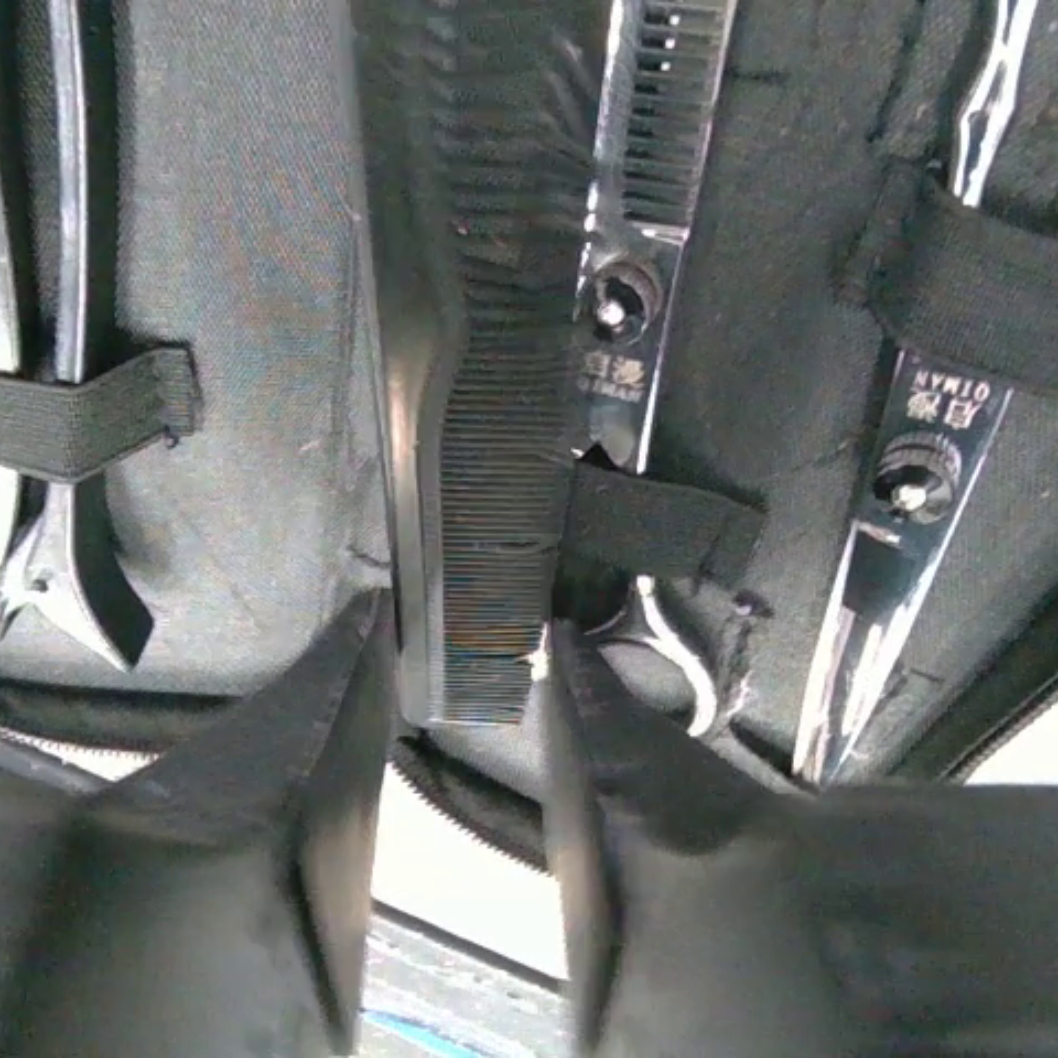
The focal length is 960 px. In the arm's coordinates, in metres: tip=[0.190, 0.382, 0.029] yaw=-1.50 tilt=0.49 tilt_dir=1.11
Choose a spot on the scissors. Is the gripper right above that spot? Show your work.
Scissors: at (873, 605)
Spot straight below the gripper: (473, 639)
Error right in the picture: about 0.055 m
Error up in the picture: about 0.021 m
Picture right, in the arm's axes = (cos(yaw), sin(yaw)) = (cos(-1.50), sin(-1.50)) = (0.071, -0.997)
Picture up, in the arm's axes = (-sin(yaw), cos(yaw)) = (0.997, 0.071)
Move = error right * picture right + error up * picture up = 0.055 * (0.071, -0.997) + 0.021 * (0.997, 0.071) = (0.025, -0.053) m
Goal = tip + move = (0.190, 0.382) + (0.025, -0.053) = (0.215, 0.329) m
Length of the move = sqrt(0.025^2 + (-0.053)^2) = 0.059 m
Lined up (within 0.02 m)? 0.059 >= 0.02, so no
